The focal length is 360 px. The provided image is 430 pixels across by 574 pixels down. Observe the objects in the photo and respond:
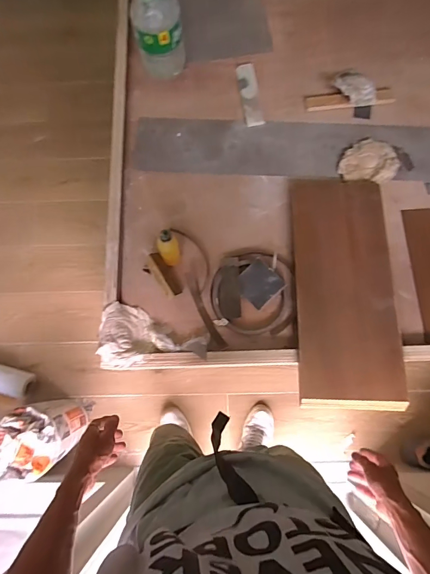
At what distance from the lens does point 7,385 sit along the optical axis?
132.5cm

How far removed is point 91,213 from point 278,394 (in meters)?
1.032

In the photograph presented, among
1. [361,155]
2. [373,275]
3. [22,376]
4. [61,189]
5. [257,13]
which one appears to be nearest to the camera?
[373,275]

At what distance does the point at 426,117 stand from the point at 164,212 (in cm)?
92.1

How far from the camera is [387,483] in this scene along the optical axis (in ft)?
1.930

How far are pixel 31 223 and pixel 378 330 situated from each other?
1.366m

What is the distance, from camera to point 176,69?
124.3 cm

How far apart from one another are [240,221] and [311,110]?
17.44 inches

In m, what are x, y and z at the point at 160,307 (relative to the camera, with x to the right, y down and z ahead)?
(-0.160, 0.061, 1.066)

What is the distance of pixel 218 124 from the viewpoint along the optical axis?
3.949 ft

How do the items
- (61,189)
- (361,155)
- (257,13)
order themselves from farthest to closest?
(61,189)
(257,13)
(361,155)

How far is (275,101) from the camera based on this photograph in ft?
3.864

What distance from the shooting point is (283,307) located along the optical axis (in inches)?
41.29

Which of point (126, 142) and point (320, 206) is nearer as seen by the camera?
point (320, 206)

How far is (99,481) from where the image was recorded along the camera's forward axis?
1.133m

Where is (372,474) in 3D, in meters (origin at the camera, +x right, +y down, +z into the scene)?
(0.266, 0.316, 0.615)

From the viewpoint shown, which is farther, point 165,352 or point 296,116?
point 296,116

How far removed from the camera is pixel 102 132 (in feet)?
5.262

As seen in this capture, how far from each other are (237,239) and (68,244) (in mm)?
773

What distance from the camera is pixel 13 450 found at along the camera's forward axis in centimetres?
104.2

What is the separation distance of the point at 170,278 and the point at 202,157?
41.4 cm

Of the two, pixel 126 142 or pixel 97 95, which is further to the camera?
pixel 97 95

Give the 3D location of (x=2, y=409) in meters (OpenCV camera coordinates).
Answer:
(-0.785, 0.453, 1.345)
